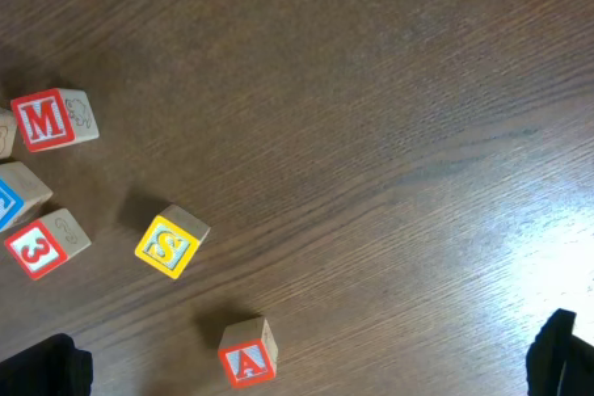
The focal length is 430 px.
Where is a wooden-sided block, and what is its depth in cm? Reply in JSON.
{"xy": [248, 352], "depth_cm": 27.1}
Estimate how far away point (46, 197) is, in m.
0.277
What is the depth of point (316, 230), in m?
0.283
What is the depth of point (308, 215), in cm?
28.1
